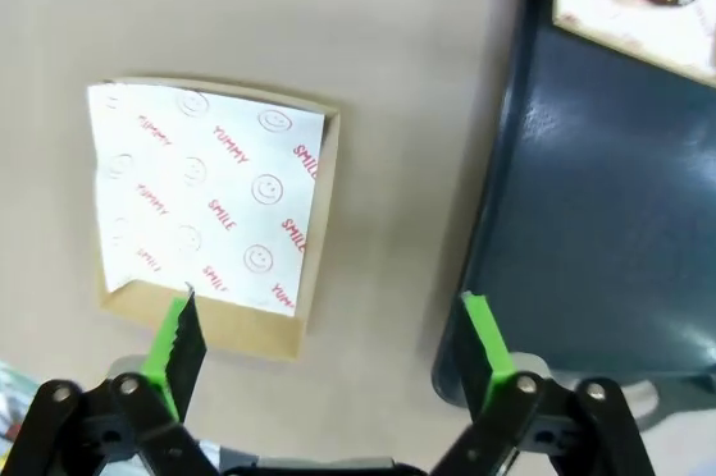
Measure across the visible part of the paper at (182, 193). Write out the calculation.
Physical span: about 12.2 cm
Endpoints: (96, 182), (308, 211)
Span in pixels = sqrt((308 - 96)^2 + (211 - 182)^2) = 214 px
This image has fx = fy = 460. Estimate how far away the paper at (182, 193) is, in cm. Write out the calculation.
Depth = focal length * physical span / span in pixels = 460 * 12.2 / 214 = 26.2 cm
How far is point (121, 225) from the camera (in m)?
0.262
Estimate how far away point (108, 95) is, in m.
0.227
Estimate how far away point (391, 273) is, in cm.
26.3
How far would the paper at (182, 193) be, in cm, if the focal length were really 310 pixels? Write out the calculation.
Depth = focal length * physical span / span in pixels = 310 * 12.2 / 214 = 17.7 cm
